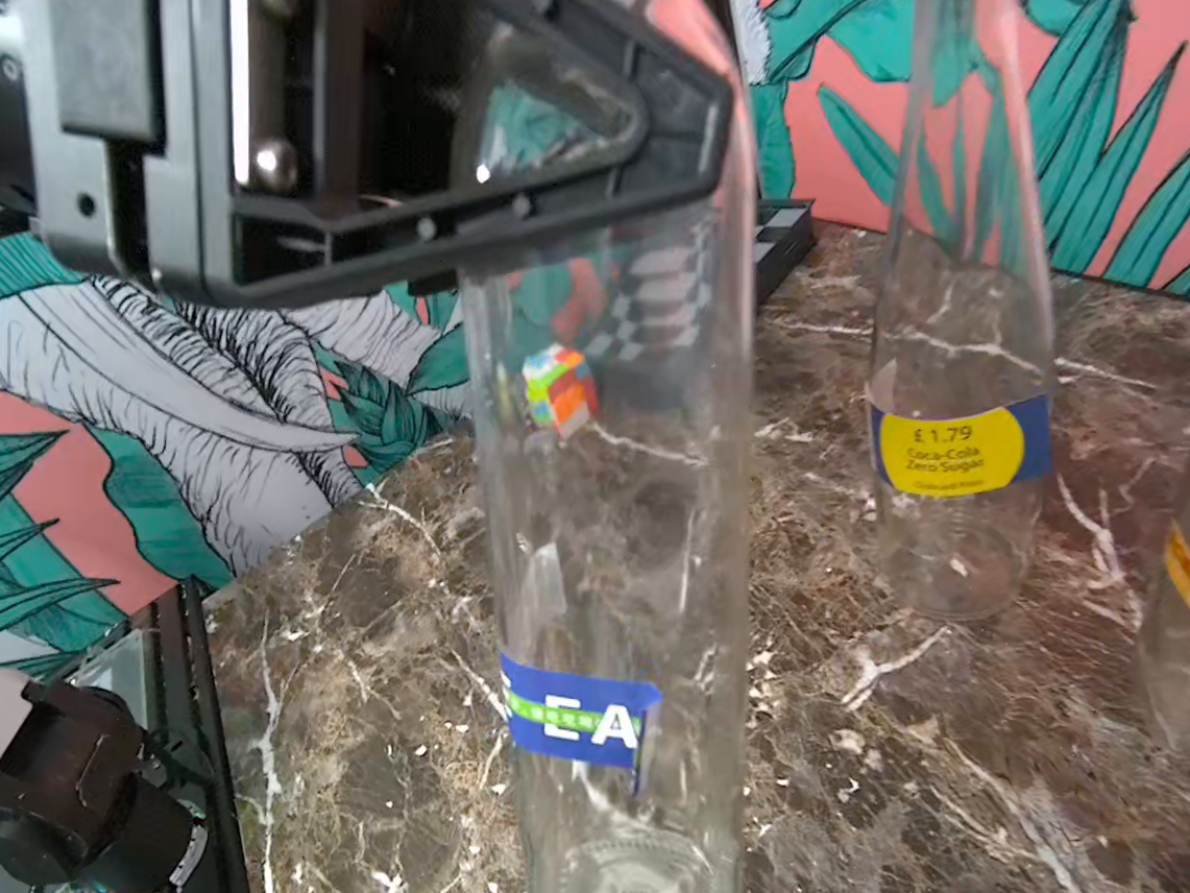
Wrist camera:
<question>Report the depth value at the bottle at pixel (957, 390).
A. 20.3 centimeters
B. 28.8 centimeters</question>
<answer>B.</answer>
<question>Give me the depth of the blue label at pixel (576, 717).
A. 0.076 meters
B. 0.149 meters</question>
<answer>B.</answer>
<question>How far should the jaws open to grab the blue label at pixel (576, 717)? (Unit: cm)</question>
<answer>1.8 centimeters.</answer>
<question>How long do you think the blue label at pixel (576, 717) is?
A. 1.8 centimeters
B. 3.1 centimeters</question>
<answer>B.</answer>
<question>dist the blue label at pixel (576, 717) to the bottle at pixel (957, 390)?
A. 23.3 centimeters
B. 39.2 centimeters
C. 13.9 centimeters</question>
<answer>A.</answer>
